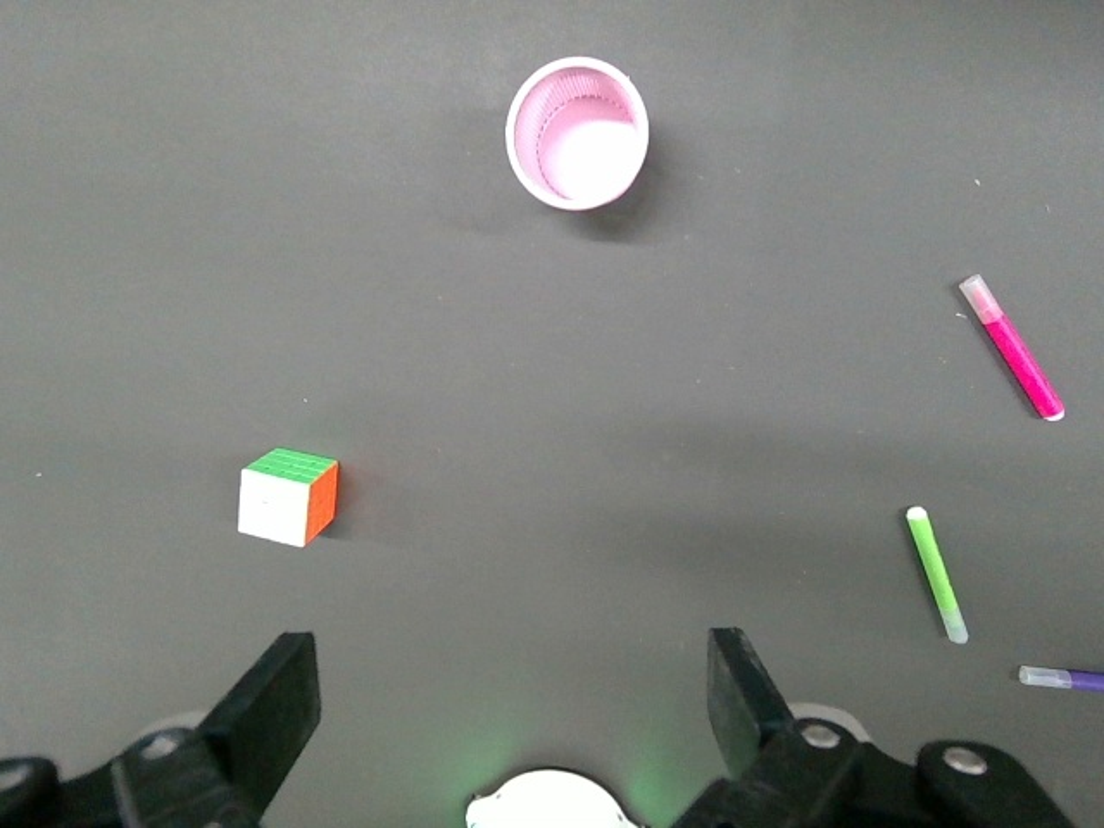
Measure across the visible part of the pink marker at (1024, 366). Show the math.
True size ~ 13.2 cm
Endpoints: (968, 277), (1057, 419)
Apparent size = sqrt((1057 - 968)**2 + (419 - 277)**2) = 168 px
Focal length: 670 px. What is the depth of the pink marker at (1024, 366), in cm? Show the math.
Depth = focal length * true size / apparent size = 670 * 13.2 / 168 = 52.6 cm
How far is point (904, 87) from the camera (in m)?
0.471
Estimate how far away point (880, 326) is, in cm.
51.7
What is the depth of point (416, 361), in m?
0.571
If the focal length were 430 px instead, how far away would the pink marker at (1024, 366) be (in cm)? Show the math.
Depth = focal length * true size / apparent size = 430 * 13.2 / 168 = 33.8 cm
